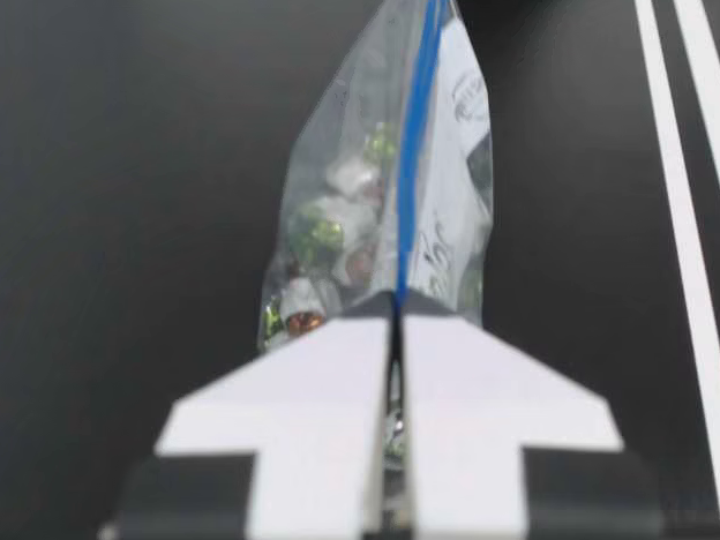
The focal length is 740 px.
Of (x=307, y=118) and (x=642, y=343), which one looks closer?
(x=642, y=343)

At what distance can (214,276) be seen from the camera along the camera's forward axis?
304 mm

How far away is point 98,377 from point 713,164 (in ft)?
1.01

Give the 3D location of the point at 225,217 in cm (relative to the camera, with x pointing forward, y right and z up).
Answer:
(32.6, -5.9, 2.3)

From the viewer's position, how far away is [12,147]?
13.68 inches

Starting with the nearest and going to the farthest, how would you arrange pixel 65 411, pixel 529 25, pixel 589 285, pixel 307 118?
pixel 65 411, pixel 589 285, pixel 307 118, pixel 529 25

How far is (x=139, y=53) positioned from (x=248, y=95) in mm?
70

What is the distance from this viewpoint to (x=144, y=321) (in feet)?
0.94

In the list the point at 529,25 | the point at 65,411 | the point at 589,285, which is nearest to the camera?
the point at 65,411

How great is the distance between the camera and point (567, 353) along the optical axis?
11.36 inches

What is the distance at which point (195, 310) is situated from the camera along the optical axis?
292mm

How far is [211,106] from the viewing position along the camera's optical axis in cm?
37.5

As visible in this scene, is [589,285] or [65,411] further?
[589,285]

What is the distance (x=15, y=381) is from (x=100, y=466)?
4.9cm

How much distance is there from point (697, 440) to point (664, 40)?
0.28 meters

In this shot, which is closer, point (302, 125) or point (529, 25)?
point (302, 125)

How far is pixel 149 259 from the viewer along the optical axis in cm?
30.8

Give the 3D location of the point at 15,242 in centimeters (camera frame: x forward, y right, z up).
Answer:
(31.0, -14.3, 1.1)

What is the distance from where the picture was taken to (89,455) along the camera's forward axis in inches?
9.89

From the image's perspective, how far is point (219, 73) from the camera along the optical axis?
394 millimetres

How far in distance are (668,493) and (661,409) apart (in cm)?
3.4

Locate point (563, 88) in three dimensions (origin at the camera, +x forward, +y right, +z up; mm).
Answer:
(406, 113, 102)

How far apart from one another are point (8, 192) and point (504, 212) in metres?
0.22
